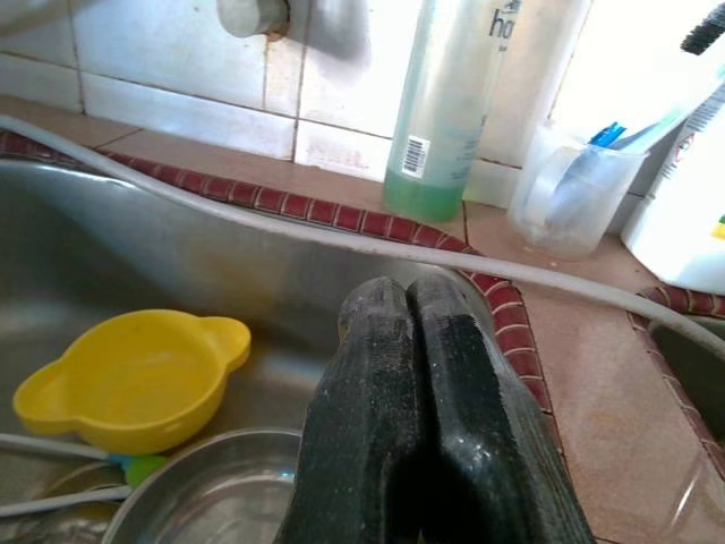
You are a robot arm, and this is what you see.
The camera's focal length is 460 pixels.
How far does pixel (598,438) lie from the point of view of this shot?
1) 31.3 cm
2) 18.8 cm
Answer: 2) 18.8 cm
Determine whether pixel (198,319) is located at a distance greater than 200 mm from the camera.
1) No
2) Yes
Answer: 2) Yes
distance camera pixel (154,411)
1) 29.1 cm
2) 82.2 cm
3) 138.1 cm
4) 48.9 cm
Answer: 1) 29.1 cm
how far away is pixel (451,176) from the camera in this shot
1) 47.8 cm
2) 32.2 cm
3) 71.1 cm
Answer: 2) 32.2 cm
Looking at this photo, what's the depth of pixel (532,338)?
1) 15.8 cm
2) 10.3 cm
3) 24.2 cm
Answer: 3) 24.2 cm
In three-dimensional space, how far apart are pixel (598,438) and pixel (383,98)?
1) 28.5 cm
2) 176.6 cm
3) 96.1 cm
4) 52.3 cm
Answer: 1) 28.5 cm
